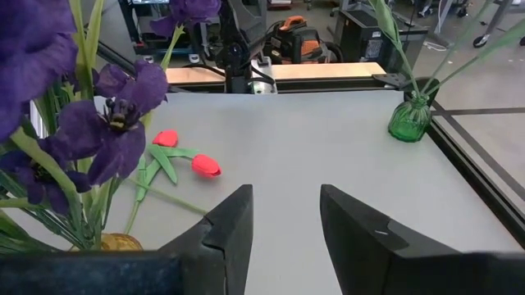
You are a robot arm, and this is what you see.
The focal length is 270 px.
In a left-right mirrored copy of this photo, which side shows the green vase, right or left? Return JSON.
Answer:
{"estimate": "left"}
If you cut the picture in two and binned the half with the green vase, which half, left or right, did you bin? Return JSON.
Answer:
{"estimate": "right"}
